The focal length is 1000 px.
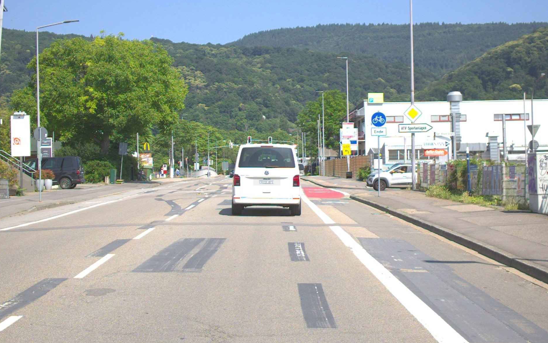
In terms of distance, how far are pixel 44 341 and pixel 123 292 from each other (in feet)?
10.9

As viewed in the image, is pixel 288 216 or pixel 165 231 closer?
pixel 165 231

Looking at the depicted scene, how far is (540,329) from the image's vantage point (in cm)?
935

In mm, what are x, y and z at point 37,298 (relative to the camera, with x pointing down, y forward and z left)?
(1415, 11155, 2652)

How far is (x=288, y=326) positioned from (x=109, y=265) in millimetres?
5712

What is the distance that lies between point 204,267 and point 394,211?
1586 cm

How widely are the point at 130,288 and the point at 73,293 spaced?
800mm

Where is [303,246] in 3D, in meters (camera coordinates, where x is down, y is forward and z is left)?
(1.32, 17.66, -0.53)

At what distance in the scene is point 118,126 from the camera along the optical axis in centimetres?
7564

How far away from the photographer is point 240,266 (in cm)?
1444

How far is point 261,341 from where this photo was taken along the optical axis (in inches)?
340

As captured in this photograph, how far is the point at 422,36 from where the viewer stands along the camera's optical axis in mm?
42810

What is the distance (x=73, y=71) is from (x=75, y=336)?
2683 inches

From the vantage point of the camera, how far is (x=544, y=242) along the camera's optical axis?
16.7m

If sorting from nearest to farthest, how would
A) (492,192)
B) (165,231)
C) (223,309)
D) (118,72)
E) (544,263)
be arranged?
(223,309)
(544,263)
(165,231)
(492,192)
(118,72)

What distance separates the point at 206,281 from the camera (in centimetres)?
1279

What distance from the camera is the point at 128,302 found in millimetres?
11061

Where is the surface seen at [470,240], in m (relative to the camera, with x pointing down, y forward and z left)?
(1.25, 18.16, -3.58)

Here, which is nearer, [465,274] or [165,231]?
[465,274]

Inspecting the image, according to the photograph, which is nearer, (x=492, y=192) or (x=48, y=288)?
(x=48, y=288)

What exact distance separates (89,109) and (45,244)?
57.6 metres

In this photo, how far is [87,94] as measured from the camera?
7585 centimetres

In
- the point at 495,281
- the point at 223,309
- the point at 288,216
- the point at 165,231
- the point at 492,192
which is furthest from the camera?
the point at 492,192
